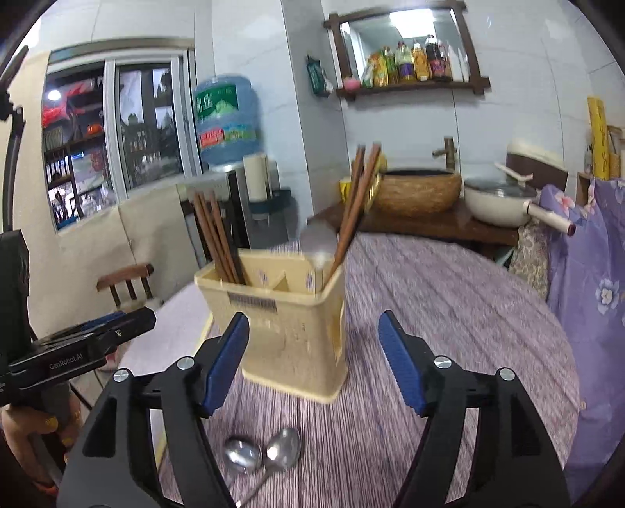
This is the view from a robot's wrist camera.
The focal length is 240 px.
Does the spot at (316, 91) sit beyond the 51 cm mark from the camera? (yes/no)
yes

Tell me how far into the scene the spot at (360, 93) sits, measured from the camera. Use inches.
38.3

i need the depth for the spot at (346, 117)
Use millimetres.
1113

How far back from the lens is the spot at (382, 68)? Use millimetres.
828

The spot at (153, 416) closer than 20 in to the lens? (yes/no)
yes

